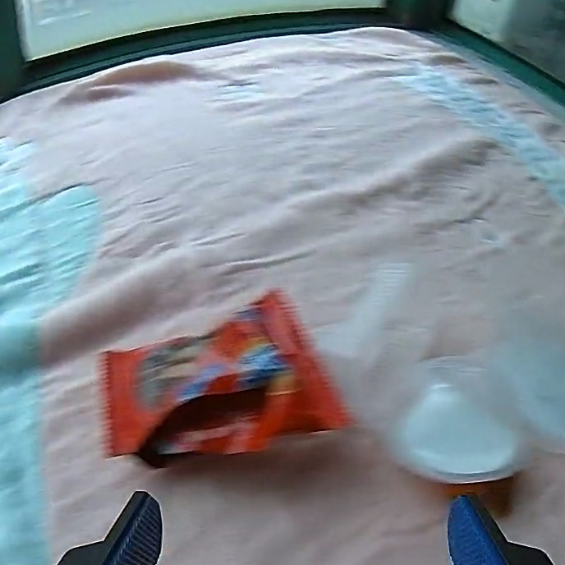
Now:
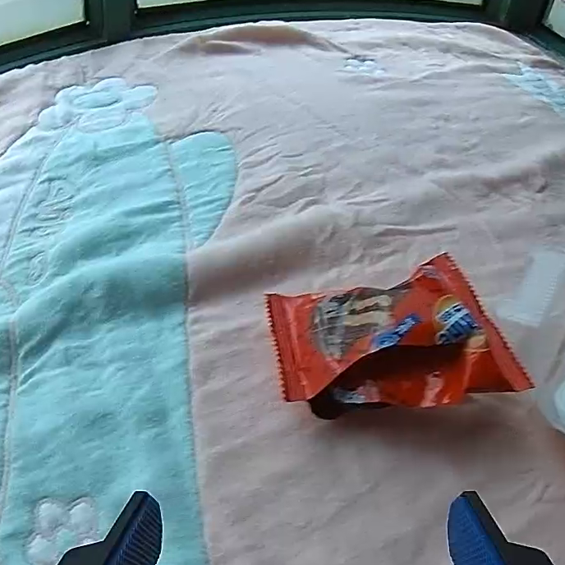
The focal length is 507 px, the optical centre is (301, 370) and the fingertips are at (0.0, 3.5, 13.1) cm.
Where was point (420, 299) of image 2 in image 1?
[223, 347]
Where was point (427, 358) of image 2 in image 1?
[238, 404]
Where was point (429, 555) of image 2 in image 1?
out of view
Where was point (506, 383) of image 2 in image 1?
[319, 421]
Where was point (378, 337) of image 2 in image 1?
[186, 389]
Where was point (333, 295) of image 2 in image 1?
[159, 347]
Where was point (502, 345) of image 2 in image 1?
[318, 381]
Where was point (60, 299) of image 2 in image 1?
out of view
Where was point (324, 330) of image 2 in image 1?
[146, 384]
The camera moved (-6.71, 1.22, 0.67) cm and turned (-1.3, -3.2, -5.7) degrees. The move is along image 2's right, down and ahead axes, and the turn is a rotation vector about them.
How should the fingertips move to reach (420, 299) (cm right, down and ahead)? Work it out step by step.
In image 1: (223, 347)
Lens distortion: small
Corrected for the turn = (223, 347) rotated by (1.3, 3.2, 5.7) degrees = (255, 329)
Shift in x = 255 - 420 = -165 px
Pixels from centre = 255 - 301 = -46 px
Depth = (focal length × move right - pixels from centre × move ahead) / shift = (507 × (-6.71) - (-46) × 0.67) / (-165) = (-3401.97 - (-30.82)) / (-165) = -3371.15 / (-165) = 20.4 cm
Right of the camera ≈ 4.9 cm
Down from the camera ≈ -3.0 cm
Offset = (right, down, depth) - fingertips = (4.9, -3.0, 20.4) - (0.0, 3.5, 13.1) = (4.9, -6.5, 7.3) cm
Between the fingers? no
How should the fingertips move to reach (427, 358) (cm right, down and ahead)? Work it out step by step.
In image 1: (238, 404)
Lens distortion: small
Corrected for the turn = (238, 404) rotated by (1.3, 3.2, 5.7) degrees = (264, 387)
Shift in x = 264 - 427 = -163 px
Pixels from centre = 264 - 301 = -37 px
Depth = (focal length × move right - pixels from centre × move ahead) / shift = (507 × (-6.71) - (-37) × 0.67) / (-163) = (-3401.97 - (-24.79)) / (-163) = -3377.18 / (-163) = 20.7 cm
Right of the camera ≈ 5.3 cm
Down from the camera ≈ -0.5 cm
Offset = (right, down, depth) - fingertips = (5.3, -0.5, 20.7) - (0.0, 3.5, 13.1) = (5.3, -4.0, 7.6) cm
Between the fingers? no
